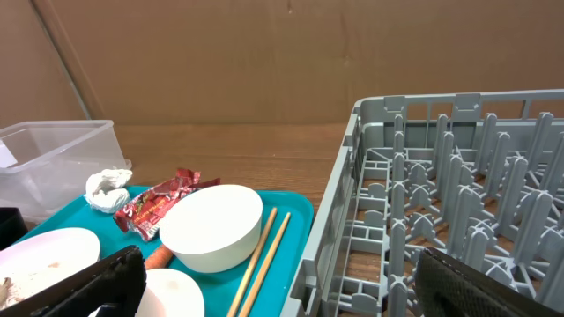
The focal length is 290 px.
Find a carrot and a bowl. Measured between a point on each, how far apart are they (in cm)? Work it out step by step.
Carrot: at (157, 261), depth ~ 31.9 cm
Bowl: at (210, 227), depth ~ 32.8 cm
Gap across the image ~ 6.8 cm
Depth gap = 32.8 - 31.9 = 0.9 cm
Distance = sqrt(gap across the image**2 + depth gap**2) = sqrt(6.8**2 + 0.9**2) = 6.9 cm
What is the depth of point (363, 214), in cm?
35.7
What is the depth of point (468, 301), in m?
0.070
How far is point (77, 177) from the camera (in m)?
0.491
